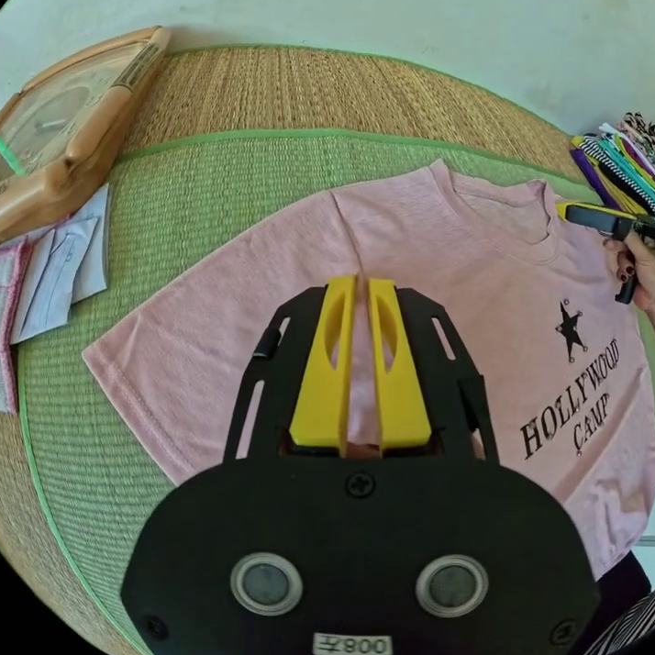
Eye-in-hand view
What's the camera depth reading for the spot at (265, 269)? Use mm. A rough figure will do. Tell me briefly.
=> The depth is 224 mm.
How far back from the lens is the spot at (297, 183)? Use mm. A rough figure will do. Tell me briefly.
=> Depth: 250 mm.
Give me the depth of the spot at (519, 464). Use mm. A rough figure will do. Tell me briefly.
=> Depth: 217 mm.
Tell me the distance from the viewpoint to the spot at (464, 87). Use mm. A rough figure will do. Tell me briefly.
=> I'd say 393 mm.
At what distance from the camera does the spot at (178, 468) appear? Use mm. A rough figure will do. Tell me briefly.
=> Roughly 177 mm.
